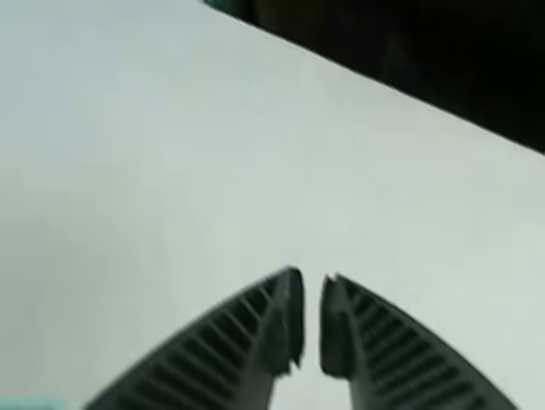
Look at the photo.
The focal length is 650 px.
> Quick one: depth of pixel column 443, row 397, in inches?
The estimated depth of pixel column 443, row 397 from the camera is 3.9 in.
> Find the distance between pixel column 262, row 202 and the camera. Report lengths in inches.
The distance from the camera to pixel column 262, row 202 is 16.5 in.
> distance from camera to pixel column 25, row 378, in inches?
The photo places pixel column 25, row 378 at a depth of 14.0 in.
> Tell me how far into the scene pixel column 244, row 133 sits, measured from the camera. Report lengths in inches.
Measured from the camera, pixel column 244, row 133 is 17.6 in away.
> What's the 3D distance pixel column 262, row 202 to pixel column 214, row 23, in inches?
The 3D distance between pixel column 262, row 202 and pixel column 214, row 23 comes to 6.4 in.
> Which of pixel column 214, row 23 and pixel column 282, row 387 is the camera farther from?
Ranking pixel column 214, row 23 and pixel column 282, row 387 by depth, the farther comes out as pixel column 214, row 23.
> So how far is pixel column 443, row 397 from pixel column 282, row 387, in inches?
Pixel column 443, row 397 and pixel column 282, row 387 sit about 10.6 in from each other.
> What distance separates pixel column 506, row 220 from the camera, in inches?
In camera coordinates, pixel column 506, row 220 has a depth of 16.5 in.
